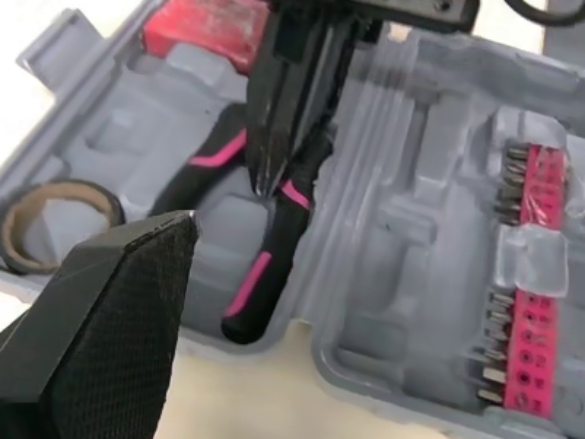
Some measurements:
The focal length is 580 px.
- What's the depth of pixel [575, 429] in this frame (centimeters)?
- 19.7 centimeters
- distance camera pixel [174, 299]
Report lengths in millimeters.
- 93 millimeters
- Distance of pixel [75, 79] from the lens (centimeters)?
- 25.1 centimeters
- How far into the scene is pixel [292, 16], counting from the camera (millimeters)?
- 198 millimeters
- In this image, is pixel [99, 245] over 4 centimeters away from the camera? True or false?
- true
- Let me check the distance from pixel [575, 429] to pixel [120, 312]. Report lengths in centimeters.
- 18.4 centimeters
